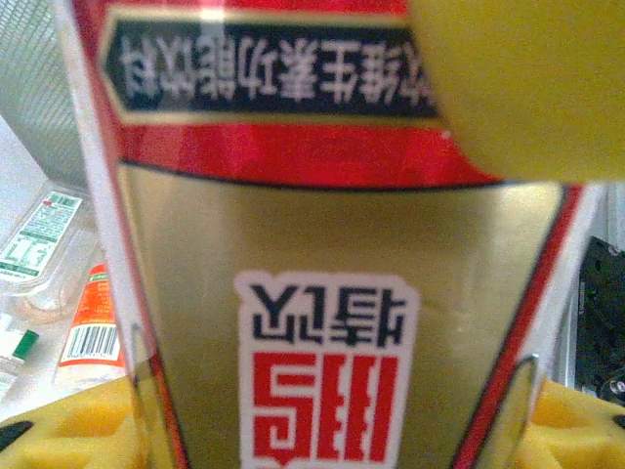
Between the red-and-gold labelled bottle @ (322,293) and pixel (97,280), what's closest to the camera? Answer: the red-and-gold labelled bottle @ (322,293)
Which of these two is further from the camera: pixel (105,307), pixel (547,392)? Answer: pixel (105,307)
Find the distance between pixel (164,448) and the red-and-gold labelled bottle @ (322,293). Answer: 0.035 m
how far is pixel (105,307) from pixel (547,392) in real life Answer: 0.269 m
Camera distance of pixel (20,422)? Answer: 0.063 m
In this picture, how far from the camera is pixel (158,440)? Answer: 0.056 m
